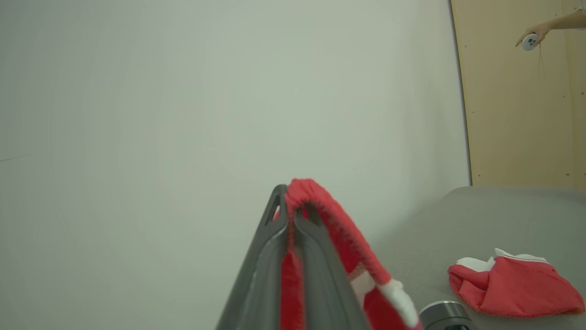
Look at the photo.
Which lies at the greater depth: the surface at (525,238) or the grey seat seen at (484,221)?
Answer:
The grey seat seen at (484,221).
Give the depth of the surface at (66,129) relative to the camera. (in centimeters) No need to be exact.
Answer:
50cm.
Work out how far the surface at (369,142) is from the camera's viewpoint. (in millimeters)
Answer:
1025mm.
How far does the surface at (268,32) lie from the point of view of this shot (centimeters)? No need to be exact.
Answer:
78cm.
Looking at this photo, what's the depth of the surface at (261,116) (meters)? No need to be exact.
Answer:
0.76m.
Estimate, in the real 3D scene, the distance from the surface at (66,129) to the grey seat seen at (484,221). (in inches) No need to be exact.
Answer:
51in.
